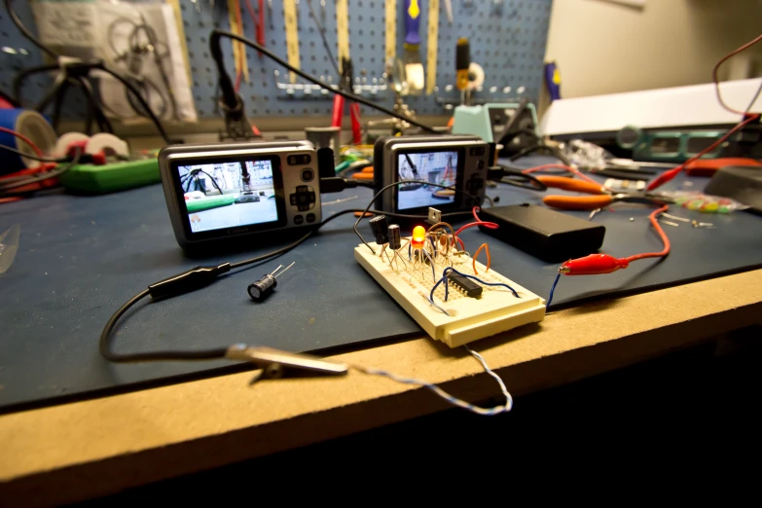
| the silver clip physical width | 1 centimetre |
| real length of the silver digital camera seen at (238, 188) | 10 centimetres |
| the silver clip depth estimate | 15 centimetres |
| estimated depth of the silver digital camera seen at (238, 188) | 27 centimetres |
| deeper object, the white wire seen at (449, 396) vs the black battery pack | the black battery pack |
